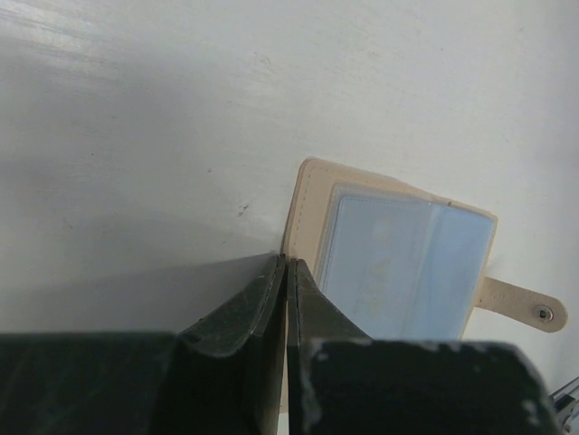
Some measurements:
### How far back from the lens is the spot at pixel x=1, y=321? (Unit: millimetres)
104 mm, roughly.

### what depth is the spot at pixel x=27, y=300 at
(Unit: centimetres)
10.6 cm, roughly.

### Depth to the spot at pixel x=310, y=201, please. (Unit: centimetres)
Looks like 15.4 cm.

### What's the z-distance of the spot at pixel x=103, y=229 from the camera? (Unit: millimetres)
Around 114 mm.

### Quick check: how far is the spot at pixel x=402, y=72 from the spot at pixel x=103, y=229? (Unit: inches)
I'd say 5.3 in.

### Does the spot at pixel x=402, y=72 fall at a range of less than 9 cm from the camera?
nope

